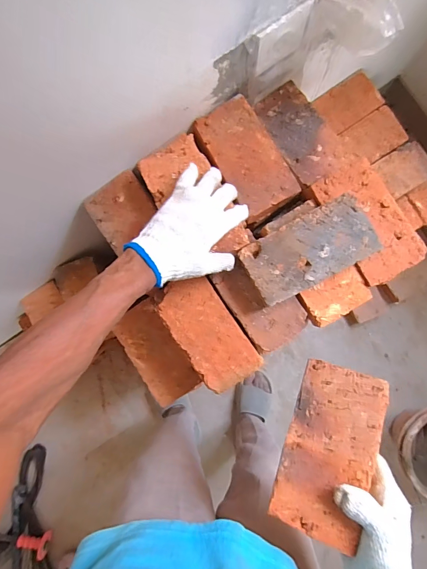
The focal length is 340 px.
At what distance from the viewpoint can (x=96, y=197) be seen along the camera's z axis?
1.867 feet

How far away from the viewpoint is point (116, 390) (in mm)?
1123

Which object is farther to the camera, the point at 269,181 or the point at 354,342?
the point at 354,342

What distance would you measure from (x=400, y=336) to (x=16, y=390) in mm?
1081

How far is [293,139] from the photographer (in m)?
0.592

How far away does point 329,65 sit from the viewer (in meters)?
0.669

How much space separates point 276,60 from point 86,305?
0.459m

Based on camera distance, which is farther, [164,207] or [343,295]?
[343,295]

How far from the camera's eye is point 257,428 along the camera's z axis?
0.874m

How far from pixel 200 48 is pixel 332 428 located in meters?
0.480

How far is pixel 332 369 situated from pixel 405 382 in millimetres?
810

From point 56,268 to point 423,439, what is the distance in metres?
1.159

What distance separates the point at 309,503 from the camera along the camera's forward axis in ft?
1.266

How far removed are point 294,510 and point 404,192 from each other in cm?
69.5

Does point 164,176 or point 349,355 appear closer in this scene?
point 164,176

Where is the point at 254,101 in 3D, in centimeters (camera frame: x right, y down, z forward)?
(7.1, -31.5, 58.8)

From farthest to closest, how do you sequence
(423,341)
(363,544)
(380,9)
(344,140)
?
(423,341)
(344,140)
(380,9)
(363,544)

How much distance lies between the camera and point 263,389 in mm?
1070

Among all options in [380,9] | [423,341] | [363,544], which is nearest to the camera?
[363,544]

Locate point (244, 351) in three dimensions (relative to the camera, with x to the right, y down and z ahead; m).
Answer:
(0.049, 0.106, 0.537)

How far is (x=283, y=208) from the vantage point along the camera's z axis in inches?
23.66

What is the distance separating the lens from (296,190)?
546mm

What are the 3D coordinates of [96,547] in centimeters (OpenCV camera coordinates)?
(-14.7, 33.0, 42.8)
